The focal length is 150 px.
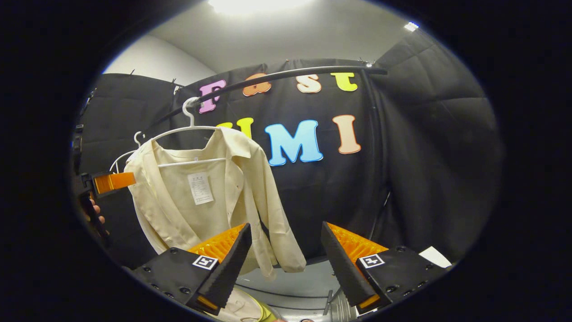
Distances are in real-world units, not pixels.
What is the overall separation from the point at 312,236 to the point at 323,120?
997 mm

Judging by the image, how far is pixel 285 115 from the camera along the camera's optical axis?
0.929 metres

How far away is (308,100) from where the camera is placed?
916 millimetres

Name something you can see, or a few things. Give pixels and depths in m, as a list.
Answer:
- shirt (208, 197): 0.340 m

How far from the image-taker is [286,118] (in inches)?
36.54

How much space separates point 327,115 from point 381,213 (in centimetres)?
97.5

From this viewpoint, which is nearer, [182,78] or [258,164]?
[258,164]

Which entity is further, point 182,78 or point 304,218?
point 182,78

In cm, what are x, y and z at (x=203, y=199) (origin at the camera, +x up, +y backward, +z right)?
(-11.6, -33.0, -22.3)

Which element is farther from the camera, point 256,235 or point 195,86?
point 195,86

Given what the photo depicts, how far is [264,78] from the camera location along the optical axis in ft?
0.821

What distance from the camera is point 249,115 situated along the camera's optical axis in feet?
3.128

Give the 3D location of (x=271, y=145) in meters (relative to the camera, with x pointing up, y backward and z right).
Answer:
(0.118, -0.936, -0.096)

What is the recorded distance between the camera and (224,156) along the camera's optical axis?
350mm

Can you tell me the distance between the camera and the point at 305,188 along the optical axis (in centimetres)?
93.9

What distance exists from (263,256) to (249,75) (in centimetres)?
130.8

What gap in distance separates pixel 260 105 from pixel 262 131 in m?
0.226

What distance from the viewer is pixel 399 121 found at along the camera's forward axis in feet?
2.079
